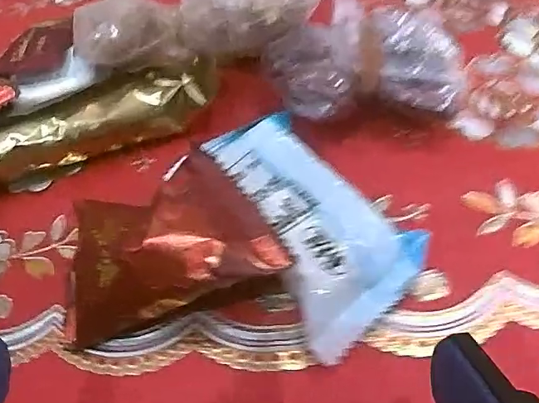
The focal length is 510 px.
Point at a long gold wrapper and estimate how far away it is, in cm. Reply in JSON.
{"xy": [155, 103], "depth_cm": 19.9}
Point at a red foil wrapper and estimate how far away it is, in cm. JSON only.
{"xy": [201, 248], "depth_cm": 13.8}
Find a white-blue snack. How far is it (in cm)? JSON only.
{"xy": [353, 267], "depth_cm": 14.0}
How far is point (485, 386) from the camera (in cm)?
8.3
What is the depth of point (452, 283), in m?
0.15
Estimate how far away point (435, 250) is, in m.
0.16
